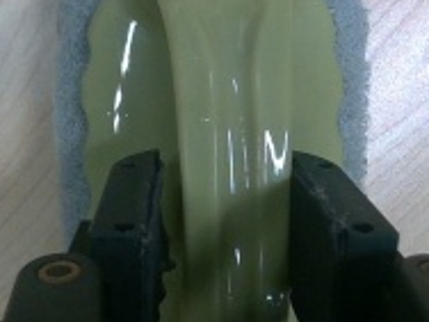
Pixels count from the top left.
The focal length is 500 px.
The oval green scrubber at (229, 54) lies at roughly 93 millimetres from the camera.
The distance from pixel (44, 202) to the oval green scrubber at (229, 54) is 83 millimetres.
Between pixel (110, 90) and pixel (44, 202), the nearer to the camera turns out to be pixel (110, 90).
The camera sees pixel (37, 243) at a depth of 148 millimetres.
